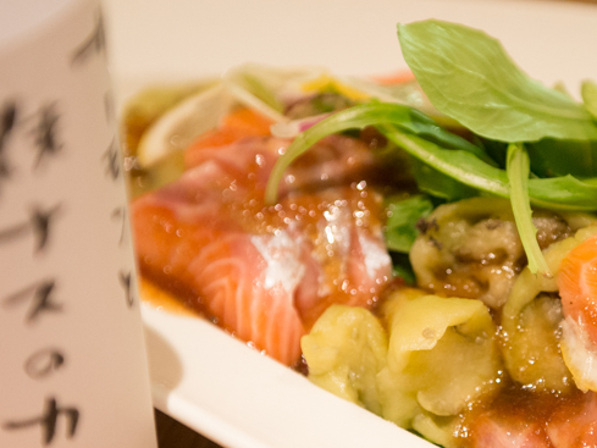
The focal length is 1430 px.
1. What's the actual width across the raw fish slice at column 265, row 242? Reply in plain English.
I'd say 5.3 cm.
